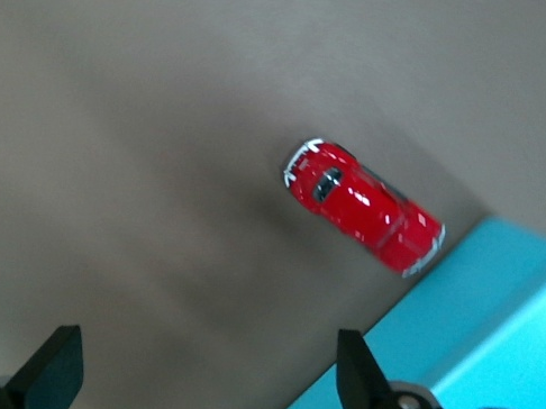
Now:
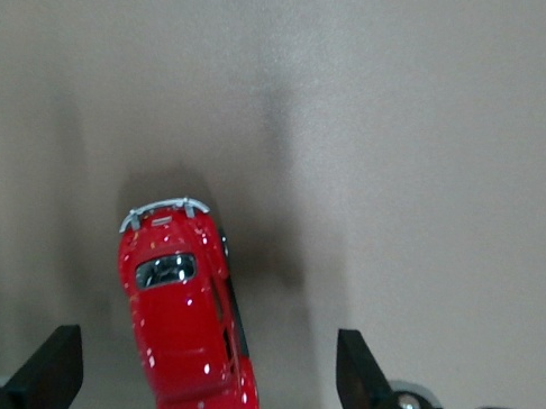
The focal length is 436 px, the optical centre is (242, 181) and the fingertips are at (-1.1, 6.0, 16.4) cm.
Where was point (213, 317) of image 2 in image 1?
[370, 189]
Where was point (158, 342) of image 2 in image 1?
[354, 222]
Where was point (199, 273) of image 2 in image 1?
[345, 173]
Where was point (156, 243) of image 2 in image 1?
[310, 178]
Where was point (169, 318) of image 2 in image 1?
[349, 207]
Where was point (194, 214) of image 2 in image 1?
[317, 148]
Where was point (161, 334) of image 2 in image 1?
[352, 218]
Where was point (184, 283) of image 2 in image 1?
[340, 184]
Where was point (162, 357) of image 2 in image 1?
[362, 229]
